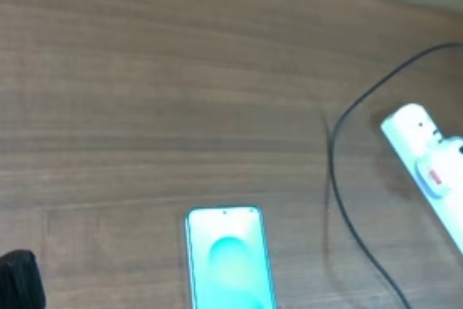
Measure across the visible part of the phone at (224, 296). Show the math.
Actual span ≈ 7.2 cm
Endpoints: (191, 299), (275, 293)
Apparent span = √((275 - 191)² + (299 - 293)²) = 84 px
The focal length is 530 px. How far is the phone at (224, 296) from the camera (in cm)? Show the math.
Depth = focal length · actual span / apparent span = 530 · 7.2 / 84 = 45.4 cm
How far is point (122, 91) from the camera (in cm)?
48.4
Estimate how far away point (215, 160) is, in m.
0.50
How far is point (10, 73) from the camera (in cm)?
44.1
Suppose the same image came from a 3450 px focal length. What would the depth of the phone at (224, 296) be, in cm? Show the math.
Depth = focal length · actual span / apparent span = 3450 · 7.2 / 84 = 295.7 cm
